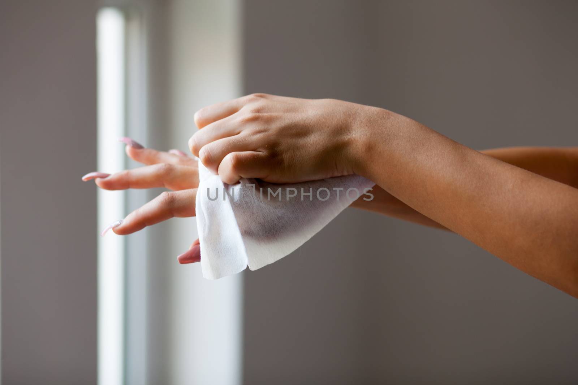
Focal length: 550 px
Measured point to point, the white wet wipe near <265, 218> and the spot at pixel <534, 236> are 20 cm apart.
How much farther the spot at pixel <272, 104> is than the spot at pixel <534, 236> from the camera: 10 cm.
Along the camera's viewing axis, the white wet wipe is 43 cm out.
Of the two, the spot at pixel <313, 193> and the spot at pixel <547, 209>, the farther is the spot at pixel <313, 193>.
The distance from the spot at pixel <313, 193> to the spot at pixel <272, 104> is 8 cm.
